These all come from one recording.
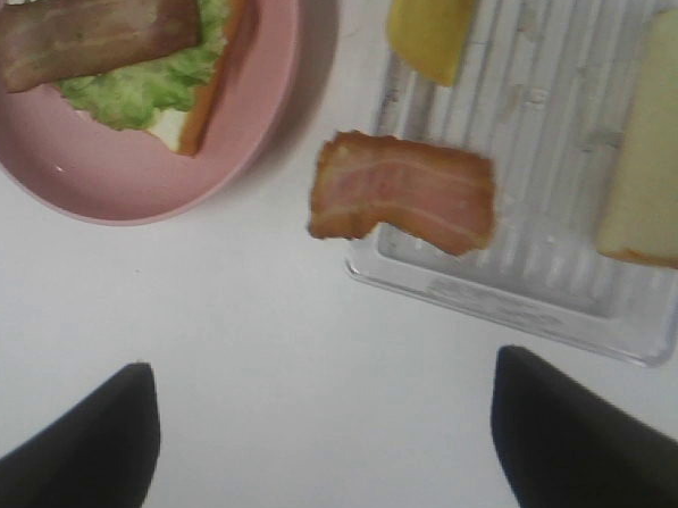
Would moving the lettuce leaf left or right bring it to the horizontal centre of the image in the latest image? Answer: right
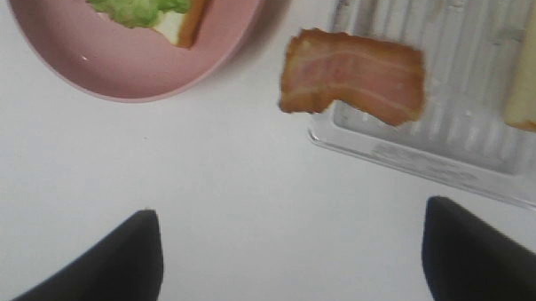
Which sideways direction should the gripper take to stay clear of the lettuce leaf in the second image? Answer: right
